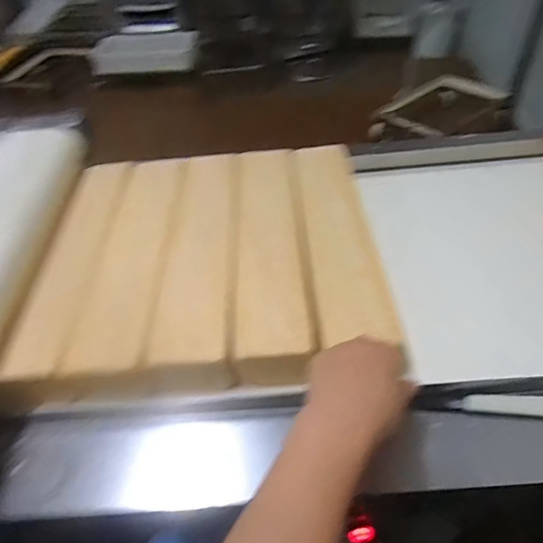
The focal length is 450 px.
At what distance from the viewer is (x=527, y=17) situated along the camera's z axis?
5.934ft

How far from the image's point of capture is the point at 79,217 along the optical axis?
0.566 m

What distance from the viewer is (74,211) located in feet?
1.895

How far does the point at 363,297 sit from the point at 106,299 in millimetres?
266

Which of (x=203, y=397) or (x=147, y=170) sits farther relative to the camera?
(x=147, y=170)

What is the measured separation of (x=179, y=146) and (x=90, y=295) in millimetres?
1963

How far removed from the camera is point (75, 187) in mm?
609

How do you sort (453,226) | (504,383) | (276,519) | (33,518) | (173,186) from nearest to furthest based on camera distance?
(276,519)
(33,518)
(504,383)
(173,186)
(453,226)

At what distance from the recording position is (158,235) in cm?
54.6

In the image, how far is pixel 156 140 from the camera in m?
2.247

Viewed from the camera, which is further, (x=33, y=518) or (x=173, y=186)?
(x=173, y=186)

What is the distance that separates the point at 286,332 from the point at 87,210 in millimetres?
321

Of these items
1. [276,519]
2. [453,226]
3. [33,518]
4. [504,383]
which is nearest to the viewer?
[276,519]

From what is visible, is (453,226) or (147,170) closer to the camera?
(147,170)

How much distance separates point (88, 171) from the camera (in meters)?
0.638

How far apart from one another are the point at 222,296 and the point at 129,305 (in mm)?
96

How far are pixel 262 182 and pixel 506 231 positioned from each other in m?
0.410

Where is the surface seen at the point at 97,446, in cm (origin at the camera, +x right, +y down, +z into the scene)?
(-16.0, 16.1, 41.5)

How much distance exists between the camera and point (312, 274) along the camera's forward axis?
0.478 meters

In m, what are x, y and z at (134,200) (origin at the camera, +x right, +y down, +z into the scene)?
(-0.181, -0.093, 0.595)

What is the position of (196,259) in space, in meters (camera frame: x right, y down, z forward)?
(-0.085, -0.014, 0.512)

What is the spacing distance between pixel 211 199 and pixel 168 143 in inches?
71.63

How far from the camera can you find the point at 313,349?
40.6 centimetres
